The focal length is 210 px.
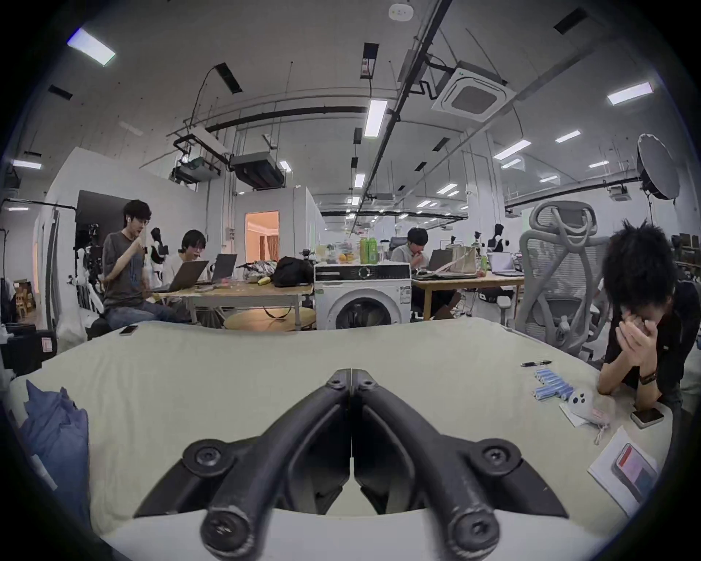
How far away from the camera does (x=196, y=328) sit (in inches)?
33.18

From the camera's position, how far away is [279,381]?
0.484 m

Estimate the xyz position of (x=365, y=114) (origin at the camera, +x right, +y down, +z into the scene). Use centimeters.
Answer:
(43.3, -477.7, 473.8)

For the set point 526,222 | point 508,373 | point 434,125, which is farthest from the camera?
point 434,125

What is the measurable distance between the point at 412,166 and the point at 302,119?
4794mm

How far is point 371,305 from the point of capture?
1.270 metres

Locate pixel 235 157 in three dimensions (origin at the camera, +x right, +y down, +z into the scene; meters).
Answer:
(-2.937, -3.154, 4.190)

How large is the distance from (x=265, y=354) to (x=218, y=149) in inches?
196.00

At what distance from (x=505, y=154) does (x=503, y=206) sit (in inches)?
85.20

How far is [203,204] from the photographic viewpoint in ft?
15.714

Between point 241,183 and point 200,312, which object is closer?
point 200,312

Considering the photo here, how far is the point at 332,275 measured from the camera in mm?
1198

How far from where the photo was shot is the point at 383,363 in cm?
58.3

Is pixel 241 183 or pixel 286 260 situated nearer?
pixel 286 260

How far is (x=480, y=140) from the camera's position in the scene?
491.9 centimetres

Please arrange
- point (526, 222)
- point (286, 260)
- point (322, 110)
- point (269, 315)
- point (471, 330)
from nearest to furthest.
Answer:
point (471, 330) < point (286, 260) < point (269, 315) < point (322, 110) < point (526, 222)

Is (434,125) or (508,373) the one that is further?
(434,125)

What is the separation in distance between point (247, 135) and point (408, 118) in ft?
16.075

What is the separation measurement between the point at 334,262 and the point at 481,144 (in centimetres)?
711.5

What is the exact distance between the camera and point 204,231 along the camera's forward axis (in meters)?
4.913

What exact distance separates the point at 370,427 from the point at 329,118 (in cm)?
679.8

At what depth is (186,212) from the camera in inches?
165.98

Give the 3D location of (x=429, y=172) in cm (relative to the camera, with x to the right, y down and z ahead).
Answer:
(301.5, -410.6, 681.2)
